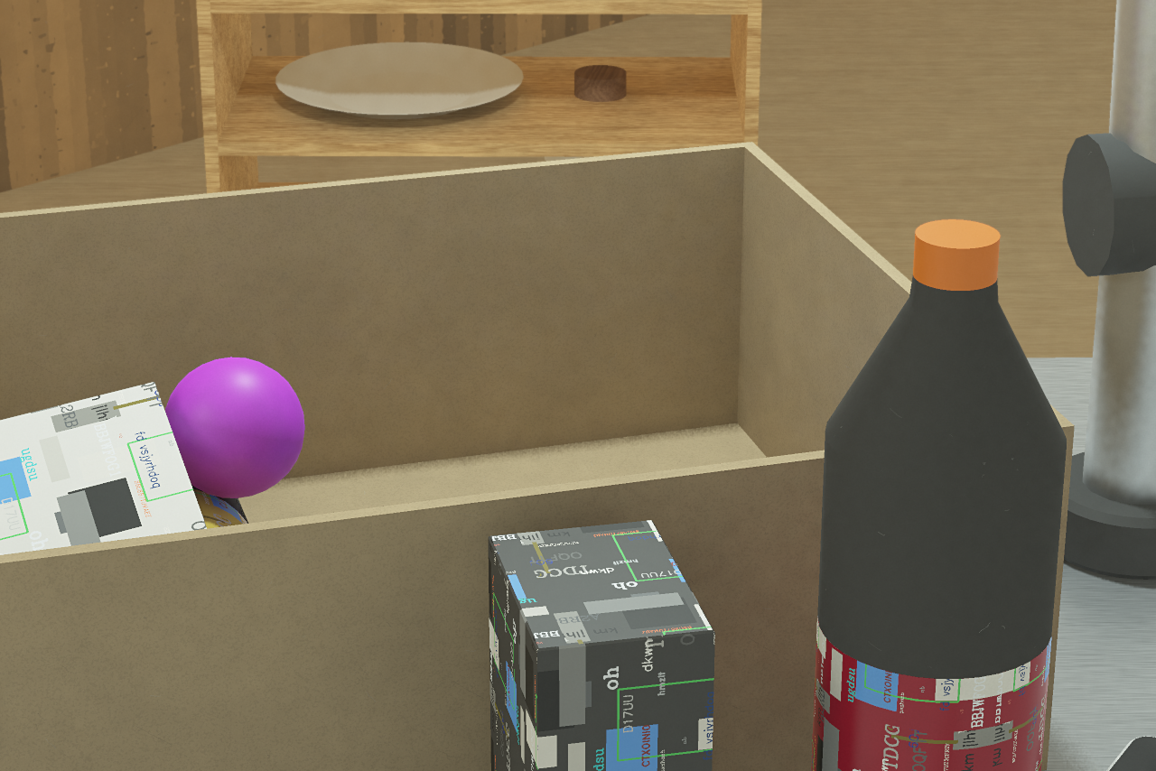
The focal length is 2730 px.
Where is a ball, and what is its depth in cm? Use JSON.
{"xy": [236, 426], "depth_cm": 125.9}
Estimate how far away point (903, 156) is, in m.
4.359
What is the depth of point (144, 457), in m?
1.232
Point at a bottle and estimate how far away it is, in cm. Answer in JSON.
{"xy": [939, 534], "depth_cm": 96.9}
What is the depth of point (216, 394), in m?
1.262
